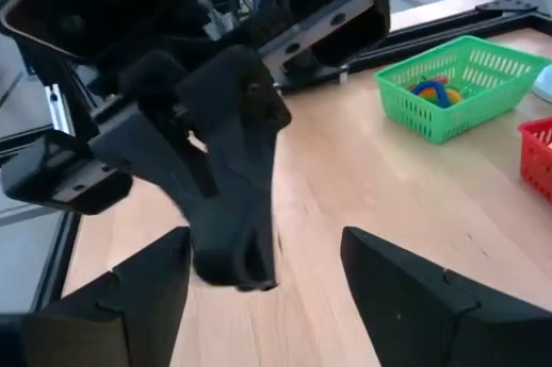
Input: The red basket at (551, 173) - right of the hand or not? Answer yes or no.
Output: Yes
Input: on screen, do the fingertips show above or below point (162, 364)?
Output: Above
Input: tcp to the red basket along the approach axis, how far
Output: 0.184 meters
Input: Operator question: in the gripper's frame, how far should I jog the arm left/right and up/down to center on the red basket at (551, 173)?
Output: Right 0.259 meters, down 0.040 meters
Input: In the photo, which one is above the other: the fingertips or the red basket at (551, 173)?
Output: The red basket at (551, 173)
